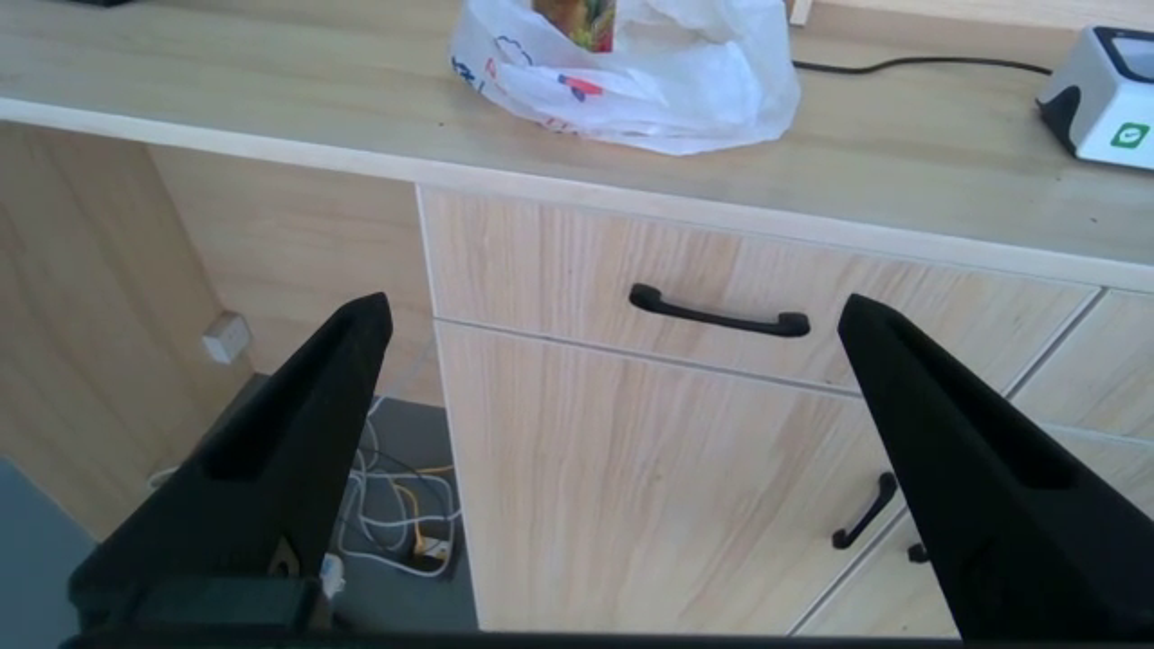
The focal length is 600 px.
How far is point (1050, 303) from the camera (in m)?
0.382
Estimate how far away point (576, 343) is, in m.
0.487
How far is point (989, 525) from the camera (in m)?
0.083
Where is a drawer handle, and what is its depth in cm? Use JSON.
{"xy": [790, 327], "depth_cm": 41.9}
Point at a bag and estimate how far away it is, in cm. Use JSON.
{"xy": [691, 91], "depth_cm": 34.6}
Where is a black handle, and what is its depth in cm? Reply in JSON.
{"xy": [848, 541], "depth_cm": 58.3}
